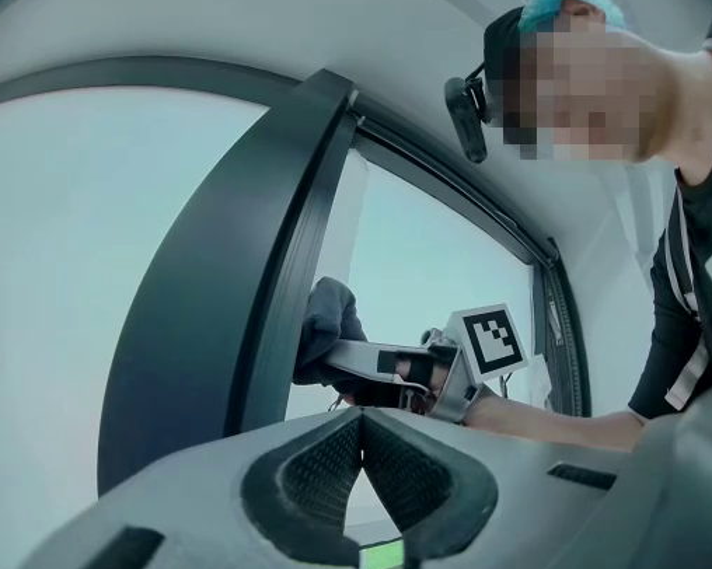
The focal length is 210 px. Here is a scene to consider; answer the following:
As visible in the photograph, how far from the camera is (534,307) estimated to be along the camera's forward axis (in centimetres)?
60.5

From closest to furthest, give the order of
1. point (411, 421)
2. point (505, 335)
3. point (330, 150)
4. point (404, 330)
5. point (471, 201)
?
point (411, 421) → point (505, 335) → point (330, 150) → point (404, 330) → point (471, 201)

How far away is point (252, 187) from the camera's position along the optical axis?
0.169 metres

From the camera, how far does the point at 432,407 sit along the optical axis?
160 mm

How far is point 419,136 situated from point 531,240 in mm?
468

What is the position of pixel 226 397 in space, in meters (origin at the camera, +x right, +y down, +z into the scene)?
(-0.081, 0.069, 0.108)

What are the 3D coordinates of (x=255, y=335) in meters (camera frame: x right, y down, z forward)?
(-0.071, 0.035, 0.138)

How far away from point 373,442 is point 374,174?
501 millimetres

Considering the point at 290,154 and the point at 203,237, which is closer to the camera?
the point at 203,237

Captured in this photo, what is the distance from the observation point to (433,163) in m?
0.397

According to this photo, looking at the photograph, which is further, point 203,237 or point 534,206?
point 534,206

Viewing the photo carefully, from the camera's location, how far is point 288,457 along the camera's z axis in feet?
0.181

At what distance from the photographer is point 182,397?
9.5 cm

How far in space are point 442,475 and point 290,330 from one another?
0.452 ft

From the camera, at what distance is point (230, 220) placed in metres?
0.149

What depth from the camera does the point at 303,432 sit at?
72mm

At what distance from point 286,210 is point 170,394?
0.162 m
